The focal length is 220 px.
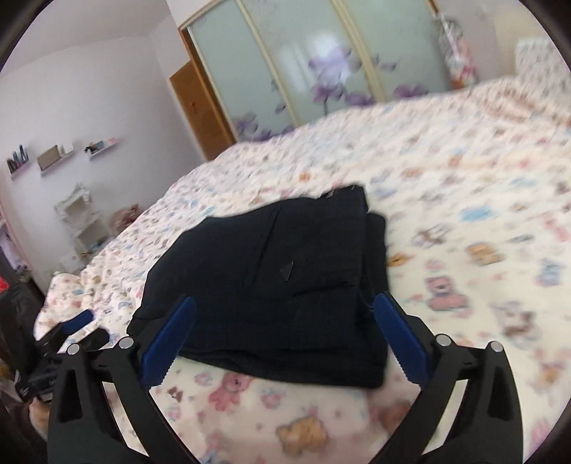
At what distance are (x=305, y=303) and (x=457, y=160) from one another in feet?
1.139

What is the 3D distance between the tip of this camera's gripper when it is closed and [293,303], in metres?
0.031

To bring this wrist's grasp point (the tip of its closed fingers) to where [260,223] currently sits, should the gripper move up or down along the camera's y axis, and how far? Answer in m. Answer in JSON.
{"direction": "up", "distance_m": 0.047}

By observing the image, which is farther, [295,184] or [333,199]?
[295,184]

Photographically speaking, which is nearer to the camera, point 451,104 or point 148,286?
point 148,286

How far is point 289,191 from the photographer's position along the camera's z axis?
17.02 inches

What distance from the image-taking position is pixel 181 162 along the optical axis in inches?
113.83

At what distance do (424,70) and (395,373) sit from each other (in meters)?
2.150

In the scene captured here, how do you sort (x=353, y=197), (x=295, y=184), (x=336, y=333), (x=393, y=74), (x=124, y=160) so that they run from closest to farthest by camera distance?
(x=336, y=333) → (x=353, y=197) → (x=295, y=184) → (x=393, y=74) → (x=124, y=160)

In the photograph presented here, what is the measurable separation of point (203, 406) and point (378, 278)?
182 mm

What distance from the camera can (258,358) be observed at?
15.0 cm

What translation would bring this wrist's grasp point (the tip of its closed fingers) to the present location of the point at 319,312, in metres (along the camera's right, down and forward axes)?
(0.020, 0.017, 0.011)

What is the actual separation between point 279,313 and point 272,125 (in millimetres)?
2257

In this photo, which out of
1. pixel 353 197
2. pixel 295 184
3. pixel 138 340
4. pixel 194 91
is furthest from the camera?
pixel 194 91

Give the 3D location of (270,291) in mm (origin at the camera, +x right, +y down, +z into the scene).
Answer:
(-13, 49, 180)

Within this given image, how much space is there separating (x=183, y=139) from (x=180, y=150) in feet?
0.663

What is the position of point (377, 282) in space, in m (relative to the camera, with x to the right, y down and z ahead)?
(0.072, 0.040, 0.163)

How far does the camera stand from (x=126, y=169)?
2057 millimetres

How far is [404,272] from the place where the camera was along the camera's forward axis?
0.169 m

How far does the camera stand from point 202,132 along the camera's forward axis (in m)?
2.949

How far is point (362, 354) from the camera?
118 mm

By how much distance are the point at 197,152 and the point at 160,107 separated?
1003mm

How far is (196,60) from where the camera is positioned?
1758 millimetres

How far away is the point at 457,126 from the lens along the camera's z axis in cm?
40.5

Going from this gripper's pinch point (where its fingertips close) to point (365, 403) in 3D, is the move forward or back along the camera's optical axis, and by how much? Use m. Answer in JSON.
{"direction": "back", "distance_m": 0.029}

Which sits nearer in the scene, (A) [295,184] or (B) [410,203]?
(B) [410,203]

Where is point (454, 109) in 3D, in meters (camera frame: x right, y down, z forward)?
(0.588, -0.434, 0.514)
